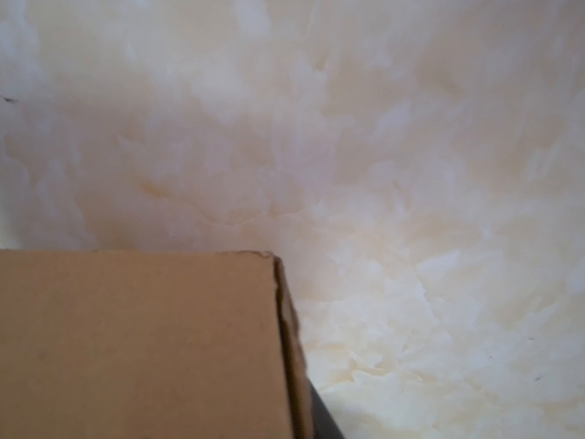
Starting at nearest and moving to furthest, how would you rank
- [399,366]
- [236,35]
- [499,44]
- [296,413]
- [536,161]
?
[296,413] < [236,35] < [499,44] < [536,161] < [399,366]

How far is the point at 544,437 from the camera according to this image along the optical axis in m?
0.26

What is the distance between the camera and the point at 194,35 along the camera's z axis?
118 millimetres

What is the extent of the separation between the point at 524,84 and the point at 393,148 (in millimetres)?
60

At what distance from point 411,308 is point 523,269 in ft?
0.21

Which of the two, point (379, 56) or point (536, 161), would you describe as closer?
point (379, 56)

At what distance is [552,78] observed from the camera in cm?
15.3

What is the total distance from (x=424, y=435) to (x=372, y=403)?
0.197 feet

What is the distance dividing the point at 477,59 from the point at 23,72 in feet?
0.65

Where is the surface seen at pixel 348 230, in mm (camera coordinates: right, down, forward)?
(29, 6, 164)

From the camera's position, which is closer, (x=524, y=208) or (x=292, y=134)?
(x=292, y=134)

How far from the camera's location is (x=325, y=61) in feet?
0.43

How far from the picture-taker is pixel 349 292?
17.8cm

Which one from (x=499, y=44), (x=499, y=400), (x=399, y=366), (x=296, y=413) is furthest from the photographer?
(x=499, y=400)

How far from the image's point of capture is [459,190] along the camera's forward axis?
16.6 cm

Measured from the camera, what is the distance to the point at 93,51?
4.41 inches

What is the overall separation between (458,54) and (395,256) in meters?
0.09

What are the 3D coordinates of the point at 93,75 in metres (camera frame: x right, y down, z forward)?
(-0.087, -0.059, 0.115)

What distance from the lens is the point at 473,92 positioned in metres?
0.15

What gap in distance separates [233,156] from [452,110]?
104 mm

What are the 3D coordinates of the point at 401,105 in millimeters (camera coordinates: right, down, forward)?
(48, -49, 145)

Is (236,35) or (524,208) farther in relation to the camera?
(524,208)

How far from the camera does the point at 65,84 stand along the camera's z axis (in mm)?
114
